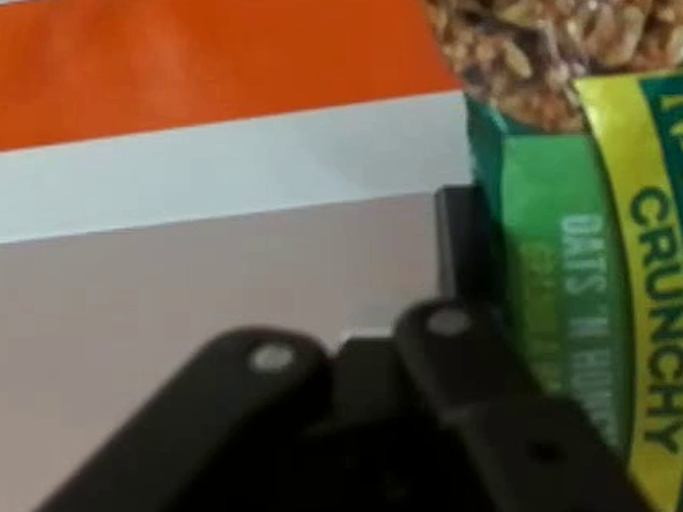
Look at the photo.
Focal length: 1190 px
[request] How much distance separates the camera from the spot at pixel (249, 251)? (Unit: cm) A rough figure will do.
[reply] 23
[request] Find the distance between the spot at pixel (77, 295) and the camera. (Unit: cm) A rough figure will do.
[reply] 24
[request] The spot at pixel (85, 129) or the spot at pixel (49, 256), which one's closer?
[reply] spot at pixel (49, 256)
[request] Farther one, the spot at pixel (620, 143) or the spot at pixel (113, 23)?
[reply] spot at pixel (113, 23)
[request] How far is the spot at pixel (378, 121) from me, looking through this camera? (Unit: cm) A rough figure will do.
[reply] 23
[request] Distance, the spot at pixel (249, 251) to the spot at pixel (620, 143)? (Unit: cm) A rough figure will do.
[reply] 10
